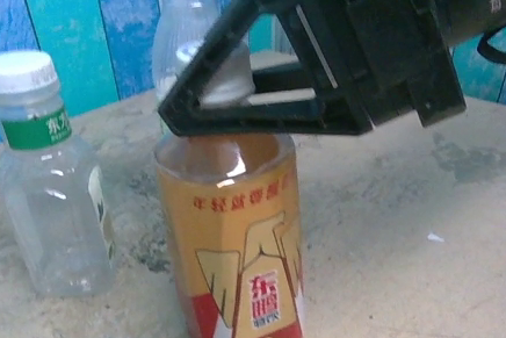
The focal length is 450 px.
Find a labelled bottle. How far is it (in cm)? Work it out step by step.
Pixel: (49, 173)
Edge pixels: (22, 51), (73, 295)
Apparent size = sqrt((73 - 22)^2 + (295 - 51)^2) = 249 px
Actual size: about 16.6 cm
Distance = focal length * actual size / apparent size = 450 * 16.6 / 249 = 30.0 cm
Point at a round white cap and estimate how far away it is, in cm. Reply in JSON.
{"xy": [11, 71], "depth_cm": 24.0}
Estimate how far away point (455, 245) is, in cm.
37.3
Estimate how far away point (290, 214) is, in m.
0.22
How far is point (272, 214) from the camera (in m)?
0.21
